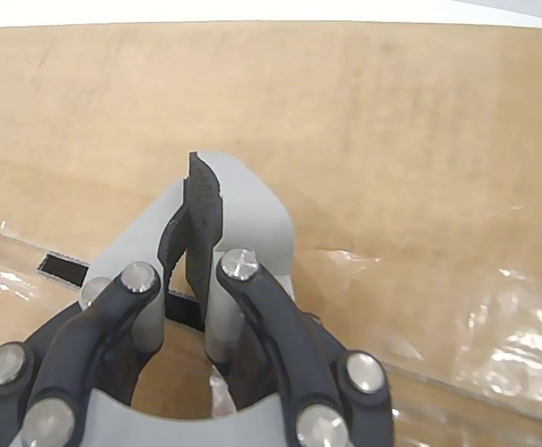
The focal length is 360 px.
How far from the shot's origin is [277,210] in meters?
0.10

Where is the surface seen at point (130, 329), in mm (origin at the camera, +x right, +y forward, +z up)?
(-31, 78, -24)

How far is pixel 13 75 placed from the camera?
0.531 ft

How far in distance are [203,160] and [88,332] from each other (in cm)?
6.1

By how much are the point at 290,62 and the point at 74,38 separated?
0.12m

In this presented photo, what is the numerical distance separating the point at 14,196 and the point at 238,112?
105 millimetres

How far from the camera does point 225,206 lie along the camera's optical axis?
0.10m

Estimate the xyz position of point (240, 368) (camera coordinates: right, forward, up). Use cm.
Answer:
(-0.8, 9.0, -3.4)

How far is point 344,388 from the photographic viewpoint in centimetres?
7.3

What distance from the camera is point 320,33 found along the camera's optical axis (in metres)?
0.14

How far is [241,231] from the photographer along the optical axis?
9.6cm

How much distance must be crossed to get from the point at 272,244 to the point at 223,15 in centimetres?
37.1

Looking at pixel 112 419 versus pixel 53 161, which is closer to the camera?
pixel 112 419

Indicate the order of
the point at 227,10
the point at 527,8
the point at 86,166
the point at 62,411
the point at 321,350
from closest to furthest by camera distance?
the point at 62,411
the point at 321,350
the point at 86,166
the point at 227,10
the point at 527,8

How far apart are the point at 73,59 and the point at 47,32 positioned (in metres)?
0.03

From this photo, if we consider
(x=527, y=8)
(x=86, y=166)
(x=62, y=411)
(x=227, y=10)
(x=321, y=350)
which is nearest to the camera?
(x=62, y=411)

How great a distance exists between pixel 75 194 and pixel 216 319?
0.294 feet

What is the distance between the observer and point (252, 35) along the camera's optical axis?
14.7 cm

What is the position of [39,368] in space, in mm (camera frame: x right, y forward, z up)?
(-42, 61, -27)

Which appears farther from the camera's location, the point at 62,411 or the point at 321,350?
the point at 321,350

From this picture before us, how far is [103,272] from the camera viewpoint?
3.31 inches

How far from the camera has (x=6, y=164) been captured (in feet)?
0.48
